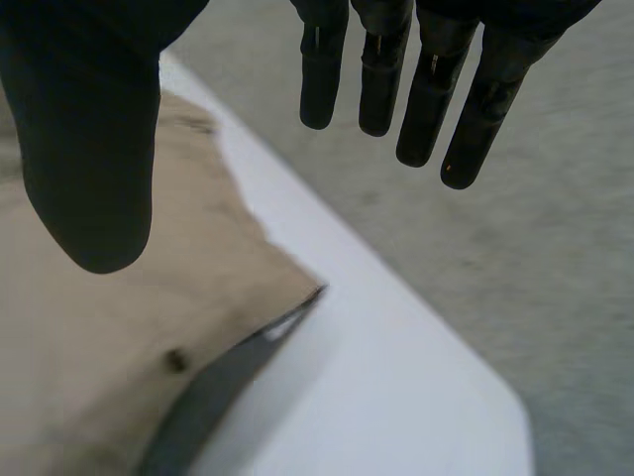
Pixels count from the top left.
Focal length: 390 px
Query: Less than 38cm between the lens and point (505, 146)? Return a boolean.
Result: False
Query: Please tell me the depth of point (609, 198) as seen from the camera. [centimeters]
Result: 56.1cm.
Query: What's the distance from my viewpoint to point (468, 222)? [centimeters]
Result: 65.1cm.
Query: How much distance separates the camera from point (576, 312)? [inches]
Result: 24.0in.
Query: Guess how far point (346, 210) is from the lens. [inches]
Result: 29.1in.
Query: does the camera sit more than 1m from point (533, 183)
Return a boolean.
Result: False
